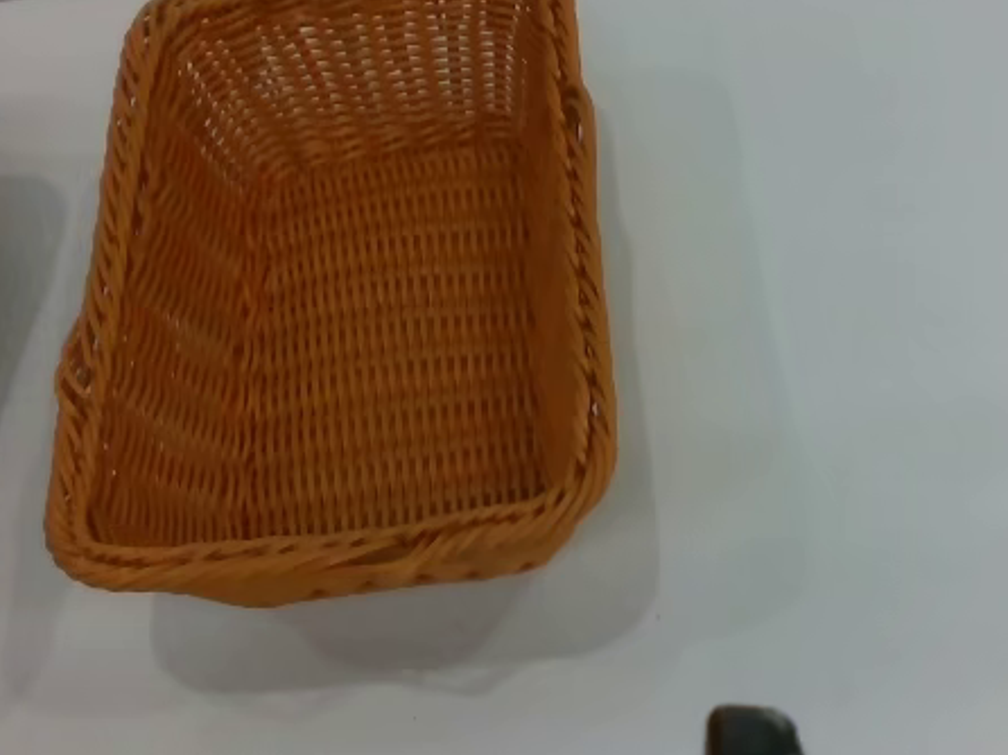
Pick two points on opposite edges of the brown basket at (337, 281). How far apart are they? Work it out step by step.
Real span ≈ 19.0 cm
Edges: (88, 285), (599, 261)
Span in the image = sqrt((599 - 88)^2 + (285 - 261)^2) = 512 px
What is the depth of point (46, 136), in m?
0.672
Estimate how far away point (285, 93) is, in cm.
62.4
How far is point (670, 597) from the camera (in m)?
0.508
